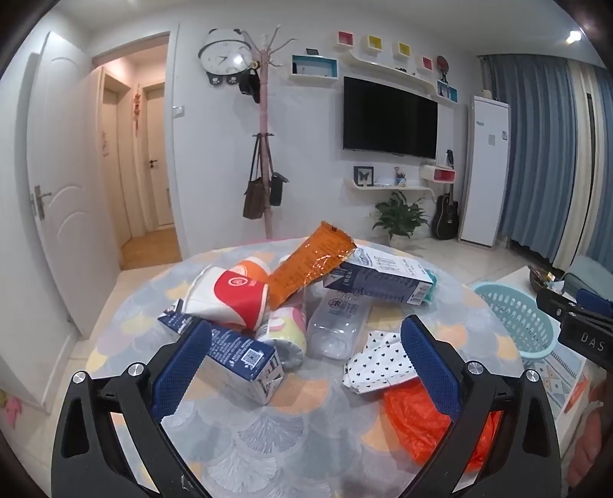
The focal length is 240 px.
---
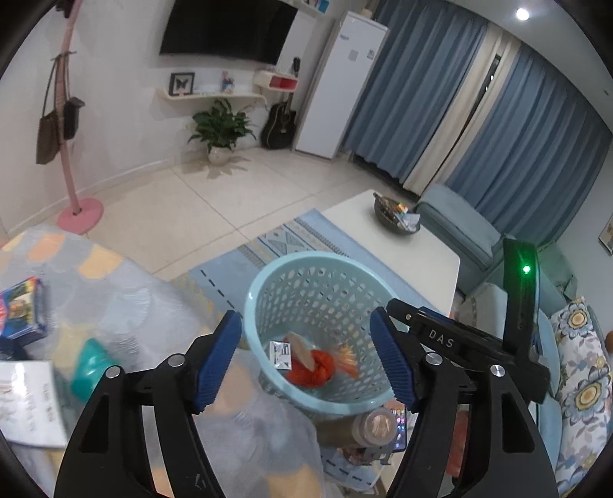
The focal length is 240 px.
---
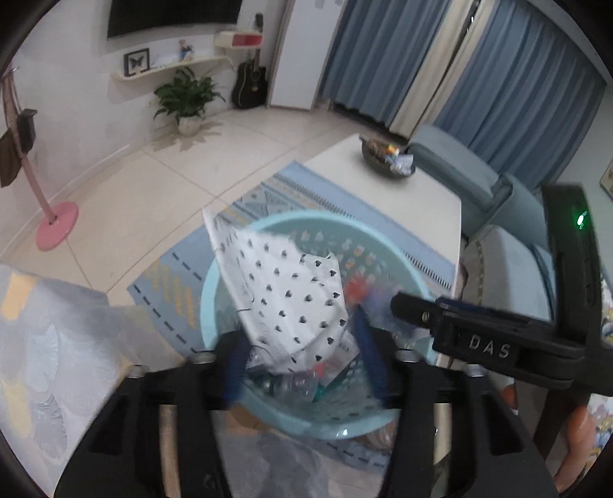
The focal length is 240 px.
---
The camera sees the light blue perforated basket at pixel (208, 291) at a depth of 8.5 inches.
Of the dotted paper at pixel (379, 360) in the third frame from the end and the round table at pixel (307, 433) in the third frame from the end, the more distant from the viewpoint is the dotted paper.
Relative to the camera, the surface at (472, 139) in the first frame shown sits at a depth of 73.1 inches.
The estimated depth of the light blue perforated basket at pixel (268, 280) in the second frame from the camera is 13.1 inches.
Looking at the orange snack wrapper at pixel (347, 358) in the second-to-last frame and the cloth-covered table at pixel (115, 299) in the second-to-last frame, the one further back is the orange snack wrapper.
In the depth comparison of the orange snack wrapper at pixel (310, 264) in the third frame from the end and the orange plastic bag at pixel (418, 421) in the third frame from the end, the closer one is the orange plastic bag.
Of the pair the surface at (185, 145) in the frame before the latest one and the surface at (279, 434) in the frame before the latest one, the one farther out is the surface at (185, 145) in the frame before the latest one.
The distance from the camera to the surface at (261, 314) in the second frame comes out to 13.4 inches.
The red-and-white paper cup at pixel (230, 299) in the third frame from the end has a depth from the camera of 8.2 inches.
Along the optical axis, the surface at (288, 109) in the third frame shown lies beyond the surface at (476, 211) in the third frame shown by 32.2 inches.
